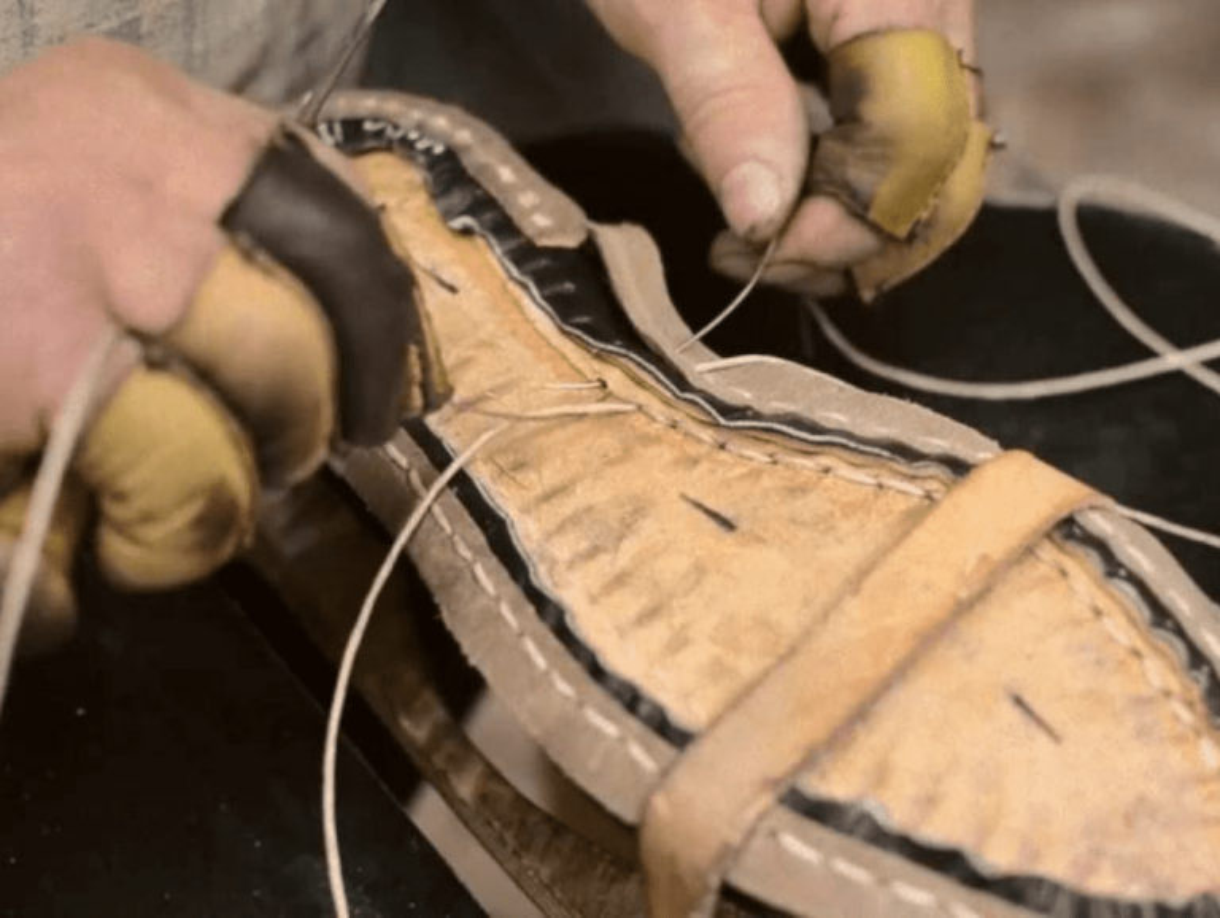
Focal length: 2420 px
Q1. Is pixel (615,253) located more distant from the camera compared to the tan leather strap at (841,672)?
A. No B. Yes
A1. B

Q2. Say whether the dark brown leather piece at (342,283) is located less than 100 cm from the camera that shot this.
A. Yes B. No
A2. A

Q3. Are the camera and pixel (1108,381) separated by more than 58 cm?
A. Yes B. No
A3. A

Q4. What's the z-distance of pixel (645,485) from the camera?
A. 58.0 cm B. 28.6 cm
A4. A

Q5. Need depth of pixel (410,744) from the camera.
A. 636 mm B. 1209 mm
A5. A

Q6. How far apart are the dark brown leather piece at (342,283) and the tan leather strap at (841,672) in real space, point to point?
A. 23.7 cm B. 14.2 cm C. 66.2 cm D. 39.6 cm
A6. B

